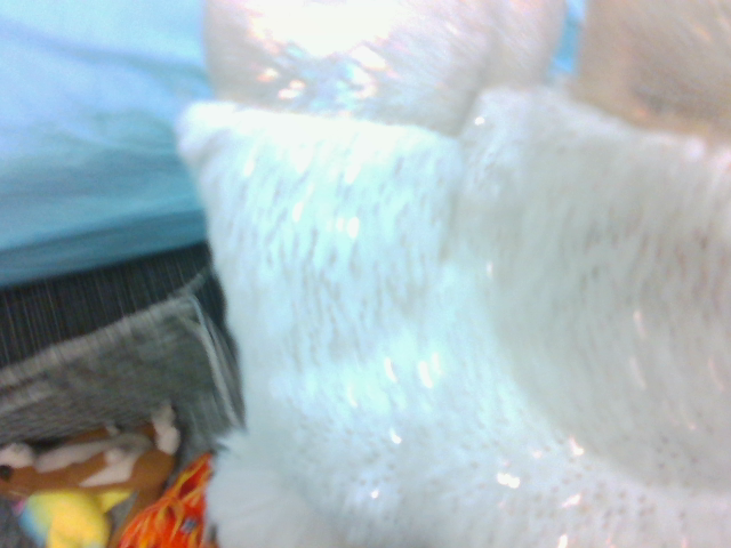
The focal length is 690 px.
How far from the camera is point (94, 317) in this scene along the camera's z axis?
25.43 inches

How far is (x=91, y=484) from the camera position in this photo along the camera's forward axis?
0.682m

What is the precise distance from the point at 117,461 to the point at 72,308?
6.29 inches

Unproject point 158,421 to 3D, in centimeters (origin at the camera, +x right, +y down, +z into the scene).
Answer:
(-21.2, 15.7, 70.8)

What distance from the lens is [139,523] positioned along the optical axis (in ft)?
2.234

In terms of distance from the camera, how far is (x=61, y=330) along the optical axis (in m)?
0.644

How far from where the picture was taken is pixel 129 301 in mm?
648

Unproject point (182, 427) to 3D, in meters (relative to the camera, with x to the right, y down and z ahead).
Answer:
(-0.190, 0.165, 0.716)

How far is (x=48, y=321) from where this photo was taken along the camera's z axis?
646 millimetres

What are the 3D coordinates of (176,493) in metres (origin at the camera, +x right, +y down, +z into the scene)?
(-0.188, 0.224, 0.691)

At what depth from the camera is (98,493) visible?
690 mm

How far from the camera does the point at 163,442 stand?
70.2 cm

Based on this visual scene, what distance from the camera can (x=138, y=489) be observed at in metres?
0.690
